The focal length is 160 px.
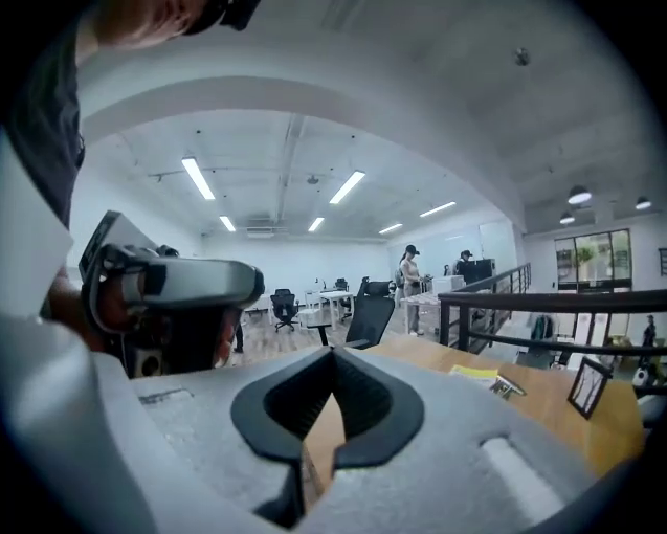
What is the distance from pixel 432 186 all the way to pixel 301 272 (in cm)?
493.0

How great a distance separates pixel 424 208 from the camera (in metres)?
4.992

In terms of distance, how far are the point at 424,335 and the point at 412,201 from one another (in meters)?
4.212

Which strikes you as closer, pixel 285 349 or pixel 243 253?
pixel 285 349

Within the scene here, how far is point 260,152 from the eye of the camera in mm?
2181

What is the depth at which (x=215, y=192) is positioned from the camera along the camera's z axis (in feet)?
9.630

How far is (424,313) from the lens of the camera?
3.529 m

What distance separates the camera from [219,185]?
2785mm

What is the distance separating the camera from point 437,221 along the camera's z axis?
4921mm

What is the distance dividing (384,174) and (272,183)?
2.613 m

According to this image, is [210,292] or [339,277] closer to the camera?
[210,292]

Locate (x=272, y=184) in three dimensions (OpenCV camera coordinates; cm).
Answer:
(-135.2, -182.9, 317.2)

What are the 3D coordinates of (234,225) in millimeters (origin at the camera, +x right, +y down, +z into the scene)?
(-2762, -1148, 3915)

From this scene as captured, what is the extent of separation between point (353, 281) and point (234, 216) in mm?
4499

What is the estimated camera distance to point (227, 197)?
3261 mm

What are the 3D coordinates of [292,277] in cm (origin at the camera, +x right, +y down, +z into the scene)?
(-137.0, 37.0, 521.0)

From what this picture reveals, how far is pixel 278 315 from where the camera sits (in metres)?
3.218

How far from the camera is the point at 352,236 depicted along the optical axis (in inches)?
218.96

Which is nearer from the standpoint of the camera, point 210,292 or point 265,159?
point 210,292

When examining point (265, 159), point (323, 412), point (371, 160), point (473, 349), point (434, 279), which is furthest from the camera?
point (371, 160)

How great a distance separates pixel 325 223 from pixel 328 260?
1278 mm

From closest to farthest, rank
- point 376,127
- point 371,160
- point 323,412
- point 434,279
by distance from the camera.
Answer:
point 323,412
point 376,127
point 434,279
point 371,160

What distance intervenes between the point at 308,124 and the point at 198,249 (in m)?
4.857
